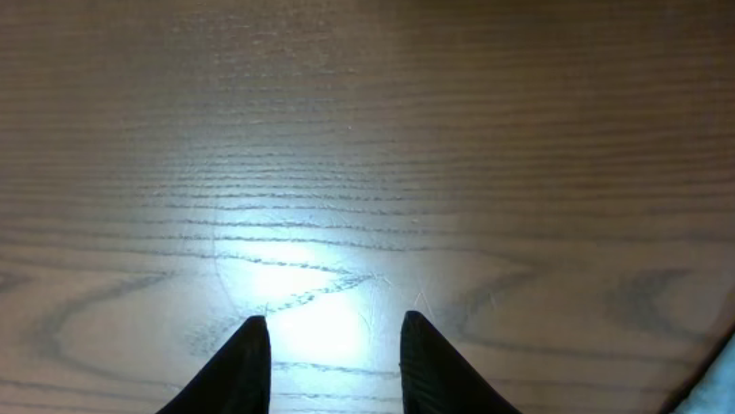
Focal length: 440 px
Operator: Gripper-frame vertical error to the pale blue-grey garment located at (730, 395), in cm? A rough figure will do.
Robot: Down: 12 centimeters.
